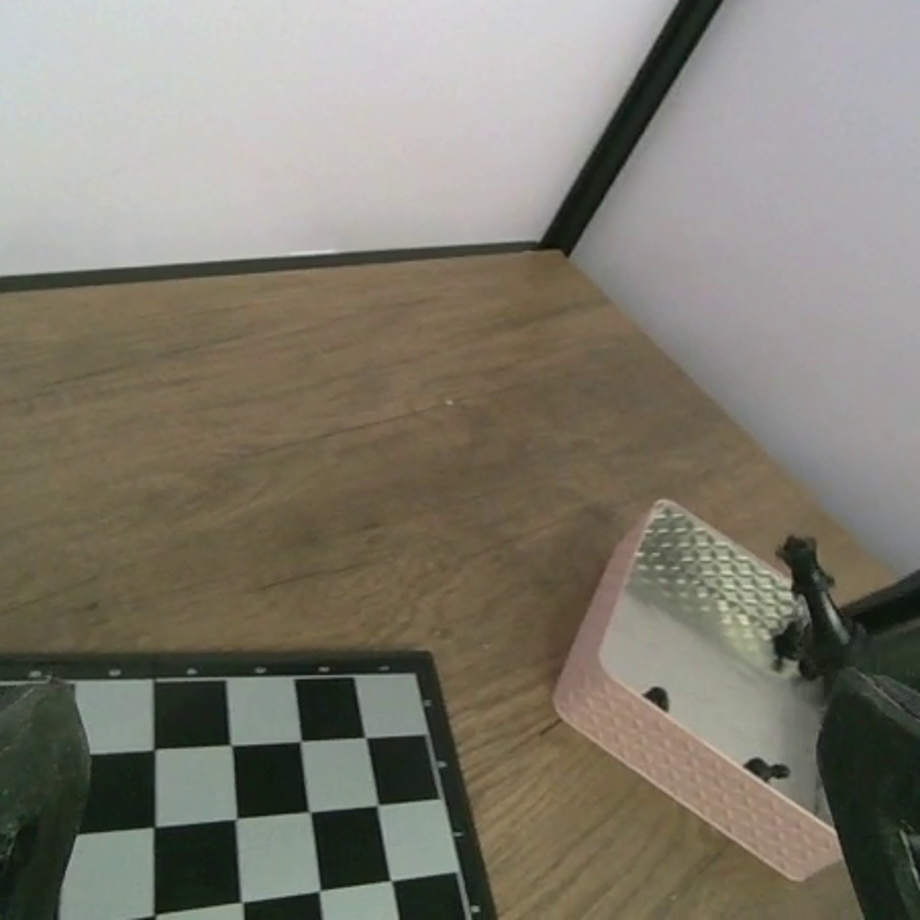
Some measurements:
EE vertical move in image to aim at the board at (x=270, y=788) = down
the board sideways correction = 0.078 meters to the left
